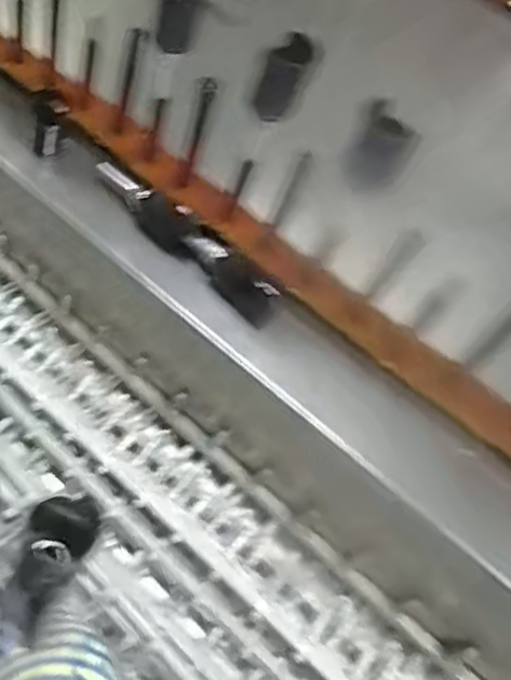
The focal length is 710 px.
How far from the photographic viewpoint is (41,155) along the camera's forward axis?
2.398 ft

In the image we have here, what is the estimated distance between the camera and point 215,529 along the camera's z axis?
0.758 meters

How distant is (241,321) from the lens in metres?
0.717

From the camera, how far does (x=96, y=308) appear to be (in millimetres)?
815

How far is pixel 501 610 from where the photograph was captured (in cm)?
76.7

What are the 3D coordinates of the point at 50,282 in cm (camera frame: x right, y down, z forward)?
(-24.2, -6.6, 81.8)

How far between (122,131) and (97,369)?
266 mm

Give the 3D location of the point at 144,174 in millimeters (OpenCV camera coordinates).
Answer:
(-117, -174, 728)

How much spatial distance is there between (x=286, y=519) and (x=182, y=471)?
0.111 metres

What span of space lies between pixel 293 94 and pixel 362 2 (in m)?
0.668

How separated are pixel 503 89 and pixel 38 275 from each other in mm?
756

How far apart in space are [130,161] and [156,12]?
180 millimetres

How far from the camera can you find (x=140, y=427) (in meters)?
0.782

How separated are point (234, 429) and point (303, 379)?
117 mm

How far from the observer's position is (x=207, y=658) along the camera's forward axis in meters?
0.725

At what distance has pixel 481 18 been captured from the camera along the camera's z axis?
1074 mm

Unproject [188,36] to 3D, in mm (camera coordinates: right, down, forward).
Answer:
(-55, -259, 574)

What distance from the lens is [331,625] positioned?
0.737 m
